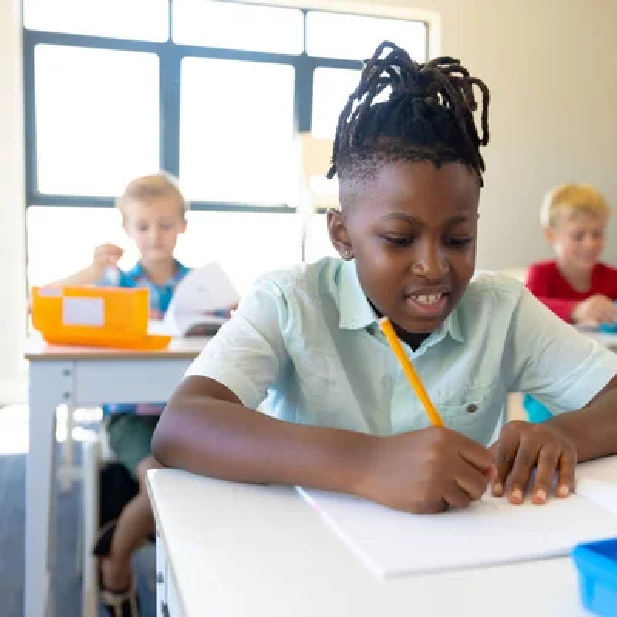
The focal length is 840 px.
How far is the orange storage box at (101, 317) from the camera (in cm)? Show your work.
Edge pixels: (40, 333), (170, 337)
Actual span ≈ 27.0 cm
Span in the image = √((170 - 40)² + (337 - 333)²) = 130 px
Depth = focal length × actual span / span in the image = 840 × 27.0 / 130 = 174.5 cm
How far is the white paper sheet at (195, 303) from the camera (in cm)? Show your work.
Edge pixels: (219, 263), (169, 334)
Actual span ≈ 20.0 cm
Span in the image = √((219 - 169)² + (334 - 263)²) = 87 px
Depth = focal length × actual span / span in the image = 840 × 20.0 / 87 = 193.1 cm
